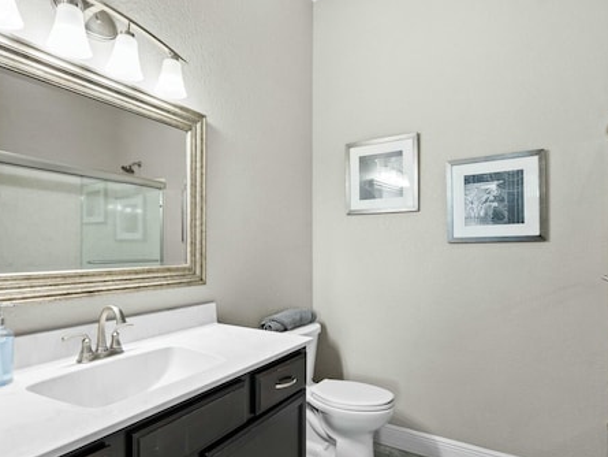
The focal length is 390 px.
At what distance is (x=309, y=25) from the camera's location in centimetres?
270

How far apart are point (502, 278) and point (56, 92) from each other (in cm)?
213

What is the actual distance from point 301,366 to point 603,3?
2.14 m

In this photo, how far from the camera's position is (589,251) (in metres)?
1.89

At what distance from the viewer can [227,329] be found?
1.65 m

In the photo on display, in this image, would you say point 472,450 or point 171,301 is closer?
point 171,301

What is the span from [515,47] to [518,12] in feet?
0.57

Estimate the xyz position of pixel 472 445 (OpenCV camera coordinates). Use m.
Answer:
(0.91, 1.18, 2.09)

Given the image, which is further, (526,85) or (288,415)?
(526,85)

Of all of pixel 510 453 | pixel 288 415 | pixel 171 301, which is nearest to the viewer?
pixel 288 415

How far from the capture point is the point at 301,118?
8.44 feet

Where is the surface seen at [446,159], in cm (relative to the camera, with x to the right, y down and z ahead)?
(79, -38, 223)

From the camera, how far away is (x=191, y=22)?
178 centimetres

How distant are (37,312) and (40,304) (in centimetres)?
3

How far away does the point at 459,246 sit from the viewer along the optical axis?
2178 mm

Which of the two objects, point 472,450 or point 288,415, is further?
point 472,450

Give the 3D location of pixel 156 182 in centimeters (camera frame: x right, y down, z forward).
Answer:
(-61, -19, 160)

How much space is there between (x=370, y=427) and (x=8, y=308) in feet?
5.20

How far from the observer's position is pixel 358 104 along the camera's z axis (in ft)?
8.33

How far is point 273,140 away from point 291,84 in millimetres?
440

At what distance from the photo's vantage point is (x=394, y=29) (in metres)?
2.44

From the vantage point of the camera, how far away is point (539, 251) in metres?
1.99

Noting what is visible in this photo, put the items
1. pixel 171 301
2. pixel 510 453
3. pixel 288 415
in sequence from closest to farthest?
pixel 288 415
pixel 171 301
pixel 510 453
